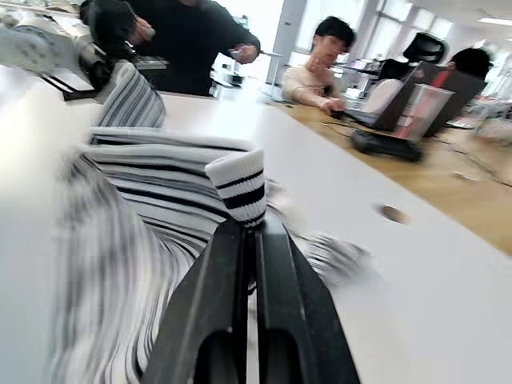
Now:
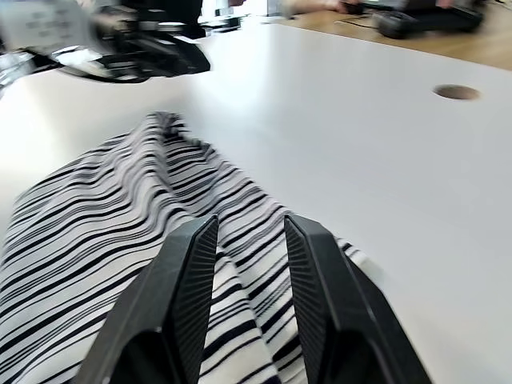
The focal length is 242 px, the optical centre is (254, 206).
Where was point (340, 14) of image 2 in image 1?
[325, 115]
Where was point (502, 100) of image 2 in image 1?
[422, 229]
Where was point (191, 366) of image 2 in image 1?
on the gripper
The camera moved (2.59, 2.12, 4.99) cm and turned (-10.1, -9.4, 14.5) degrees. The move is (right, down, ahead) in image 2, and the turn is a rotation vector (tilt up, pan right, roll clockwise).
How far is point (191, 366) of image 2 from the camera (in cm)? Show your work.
Same point in image 1: it moves with the camera, so can't triangulate
Estimated depth ≈ 6.5 cm
